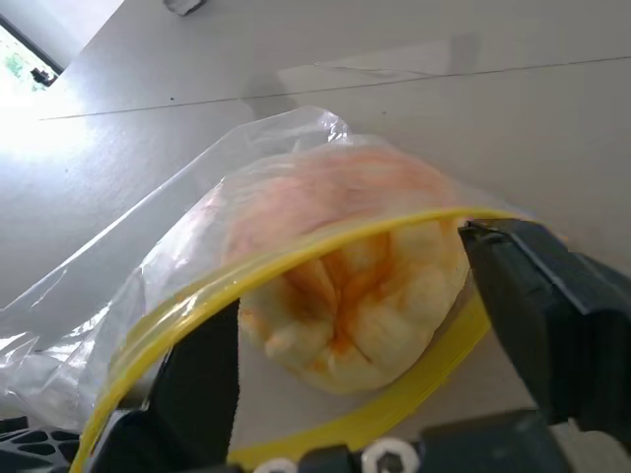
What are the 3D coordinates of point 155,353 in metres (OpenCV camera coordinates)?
(-0.027, 0.020, 0.067)

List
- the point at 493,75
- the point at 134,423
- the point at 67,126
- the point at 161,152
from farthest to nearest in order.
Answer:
1. the point at 67,126
2. the point at 161,152
3. the point at 493,75
4. the point at 134,423

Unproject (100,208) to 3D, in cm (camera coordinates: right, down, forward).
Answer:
(-15.7, -2.1, 28.9)

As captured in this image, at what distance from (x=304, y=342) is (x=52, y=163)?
1.206 feet

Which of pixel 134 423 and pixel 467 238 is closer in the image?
pixel 134 423

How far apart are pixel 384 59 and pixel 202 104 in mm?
149

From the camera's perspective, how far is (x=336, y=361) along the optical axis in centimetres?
11.4

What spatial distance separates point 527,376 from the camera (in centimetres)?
6.9

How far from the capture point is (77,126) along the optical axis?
1.308 feet

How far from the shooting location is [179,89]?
0.347 metres

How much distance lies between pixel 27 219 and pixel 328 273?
32.2cm

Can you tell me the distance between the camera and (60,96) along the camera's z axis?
0.460 m

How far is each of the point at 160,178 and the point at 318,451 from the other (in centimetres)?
25.5

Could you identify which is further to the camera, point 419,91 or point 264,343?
point 419,91

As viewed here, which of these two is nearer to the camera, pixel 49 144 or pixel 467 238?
pixel 467 238

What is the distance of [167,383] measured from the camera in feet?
0.216

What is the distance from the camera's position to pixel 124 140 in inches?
13.18

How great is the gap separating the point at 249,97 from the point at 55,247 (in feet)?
0.591

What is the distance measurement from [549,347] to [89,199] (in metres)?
0.325

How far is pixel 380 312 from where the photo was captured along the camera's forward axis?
0.114 m

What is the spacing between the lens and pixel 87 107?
41.4 cm

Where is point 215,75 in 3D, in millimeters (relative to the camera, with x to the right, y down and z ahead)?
(-83, -140, 336)

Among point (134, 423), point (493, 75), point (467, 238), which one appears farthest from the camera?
point (493, 75)
